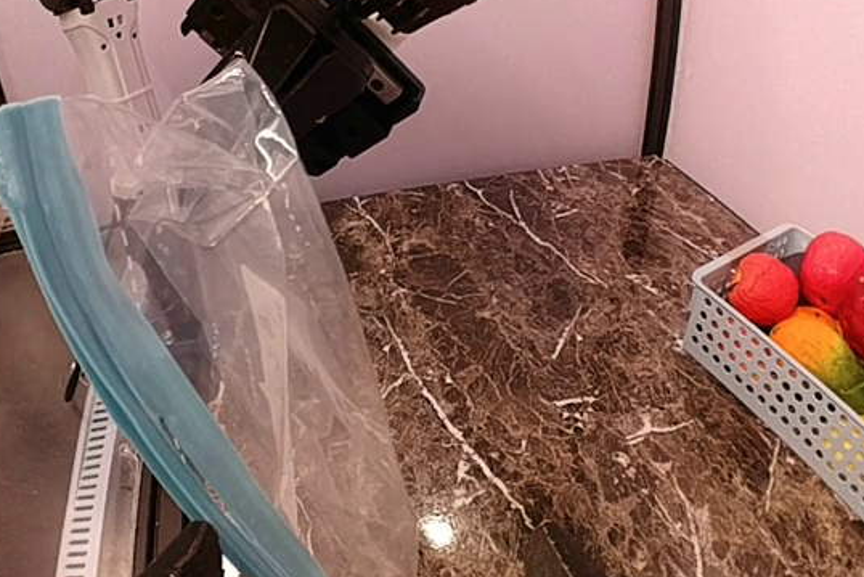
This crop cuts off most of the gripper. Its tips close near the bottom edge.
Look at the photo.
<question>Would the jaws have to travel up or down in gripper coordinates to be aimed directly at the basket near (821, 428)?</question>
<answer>down</answer>
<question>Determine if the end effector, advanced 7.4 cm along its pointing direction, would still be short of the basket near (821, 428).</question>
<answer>Yep</answer>
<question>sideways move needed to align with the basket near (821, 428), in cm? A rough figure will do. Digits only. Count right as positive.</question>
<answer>36</answer>
